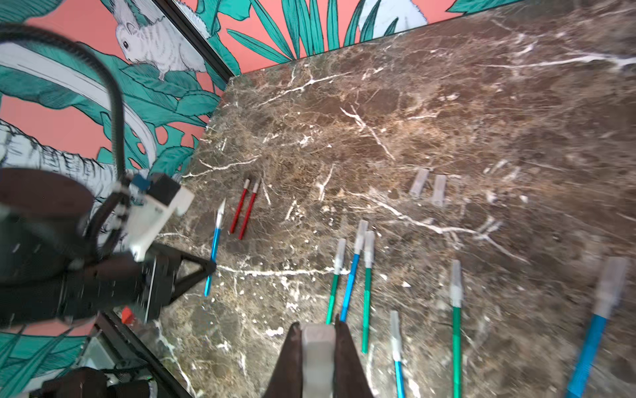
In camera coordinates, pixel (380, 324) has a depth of 27.8 cm.
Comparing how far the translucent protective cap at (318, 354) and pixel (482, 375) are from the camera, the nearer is the translucent protective cap at (318, 354).
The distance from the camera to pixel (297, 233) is 38.6 cm.
